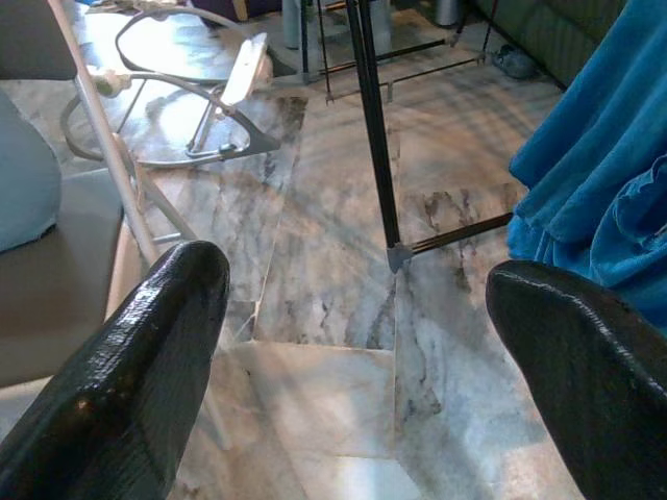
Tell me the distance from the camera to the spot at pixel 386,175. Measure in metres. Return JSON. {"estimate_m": 0.826}
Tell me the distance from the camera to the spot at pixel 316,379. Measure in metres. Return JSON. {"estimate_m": 0.852}
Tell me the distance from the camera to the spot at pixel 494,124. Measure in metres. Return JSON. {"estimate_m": 1.250}
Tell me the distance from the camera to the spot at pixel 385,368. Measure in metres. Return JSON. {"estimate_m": 0.857}
